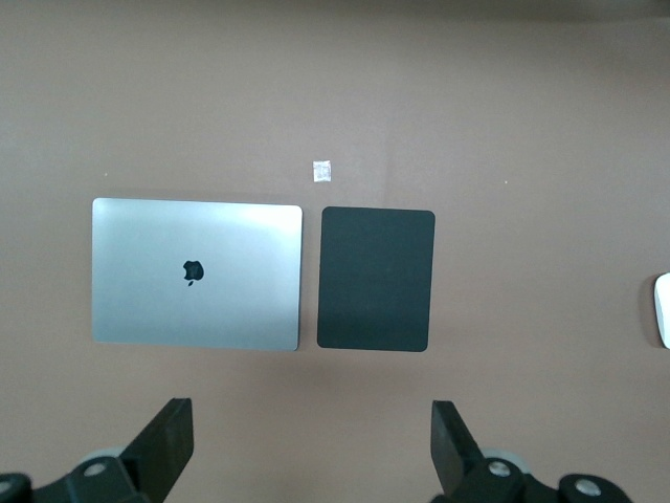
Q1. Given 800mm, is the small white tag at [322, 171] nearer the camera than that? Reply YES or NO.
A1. YES

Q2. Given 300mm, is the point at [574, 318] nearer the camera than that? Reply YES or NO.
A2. NO

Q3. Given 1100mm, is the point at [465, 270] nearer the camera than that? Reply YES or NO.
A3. YES

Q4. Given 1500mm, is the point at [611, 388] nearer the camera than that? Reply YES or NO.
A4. YES

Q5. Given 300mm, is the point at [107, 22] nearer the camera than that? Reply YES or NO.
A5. NO

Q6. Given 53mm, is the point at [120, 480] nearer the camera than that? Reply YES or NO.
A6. NO

